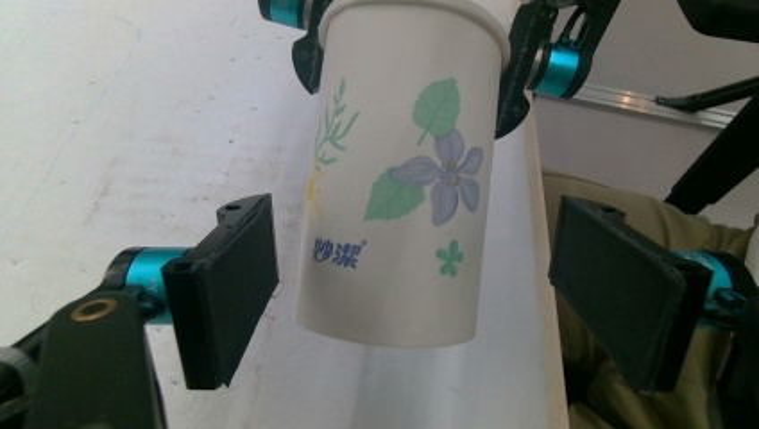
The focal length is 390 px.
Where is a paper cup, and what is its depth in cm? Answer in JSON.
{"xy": [417, 50], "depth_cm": 9.1}
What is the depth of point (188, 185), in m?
0.240
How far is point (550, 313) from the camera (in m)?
0.213
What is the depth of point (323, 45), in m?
0.111
